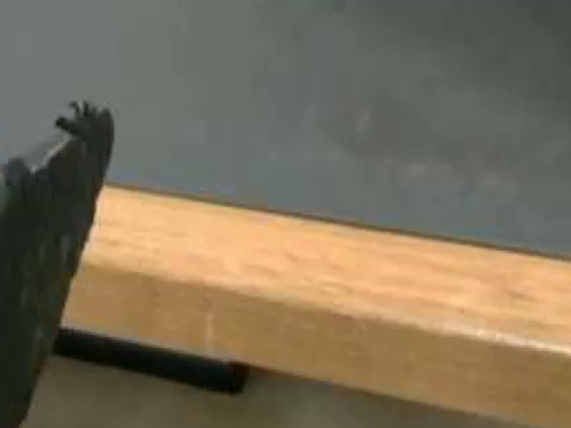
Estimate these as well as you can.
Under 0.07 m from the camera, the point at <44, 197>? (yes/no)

No

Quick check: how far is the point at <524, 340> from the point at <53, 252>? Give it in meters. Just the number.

0.148

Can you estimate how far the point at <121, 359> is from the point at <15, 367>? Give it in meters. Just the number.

1.261

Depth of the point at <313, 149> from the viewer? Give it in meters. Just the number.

0.268

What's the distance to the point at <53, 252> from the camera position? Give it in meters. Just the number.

0.106

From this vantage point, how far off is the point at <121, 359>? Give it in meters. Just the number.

1.312

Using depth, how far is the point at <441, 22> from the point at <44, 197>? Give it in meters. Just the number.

0.273

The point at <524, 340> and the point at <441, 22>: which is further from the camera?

point at <441, 22>

